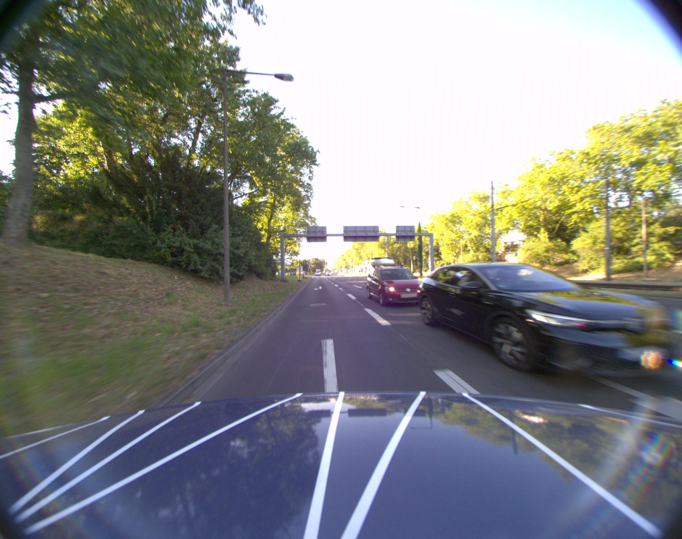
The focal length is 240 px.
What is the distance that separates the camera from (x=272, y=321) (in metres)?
8.25

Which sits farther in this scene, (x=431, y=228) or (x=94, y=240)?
(x=431, y=228)

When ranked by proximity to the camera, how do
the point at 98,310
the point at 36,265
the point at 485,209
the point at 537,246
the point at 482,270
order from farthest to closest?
1. the point at 482,270
2. the point at 485,209
3. the point at 537,246
4. the point at 36,265
5. the point at 98,310

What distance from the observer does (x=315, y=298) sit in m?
14.5

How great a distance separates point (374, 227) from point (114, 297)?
26.1 m

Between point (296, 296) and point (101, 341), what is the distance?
36.9ft

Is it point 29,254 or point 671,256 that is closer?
point 29,254

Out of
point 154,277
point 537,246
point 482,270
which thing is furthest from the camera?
point 482,270

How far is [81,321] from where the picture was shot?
5.21 meters

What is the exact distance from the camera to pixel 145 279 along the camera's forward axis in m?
8.98

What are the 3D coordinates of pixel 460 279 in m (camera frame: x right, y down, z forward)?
(2.51, 0.16, 5.07)

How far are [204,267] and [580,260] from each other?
159 feet

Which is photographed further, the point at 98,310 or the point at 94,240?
the point at 94,240

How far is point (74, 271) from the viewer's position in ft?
22.8

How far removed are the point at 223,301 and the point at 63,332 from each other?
5968 mm

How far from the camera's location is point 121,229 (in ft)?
36.4

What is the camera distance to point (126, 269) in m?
9.15

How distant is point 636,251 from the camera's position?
2931cm

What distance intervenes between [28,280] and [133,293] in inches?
84.3

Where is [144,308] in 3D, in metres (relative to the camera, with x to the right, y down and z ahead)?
(-5.82, 1.07, 7.02)

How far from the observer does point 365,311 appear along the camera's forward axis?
1014 cm

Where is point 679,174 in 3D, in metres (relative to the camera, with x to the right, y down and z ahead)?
(40.33, -11.60, 28.62)

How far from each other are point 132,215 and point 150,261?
2.38 m
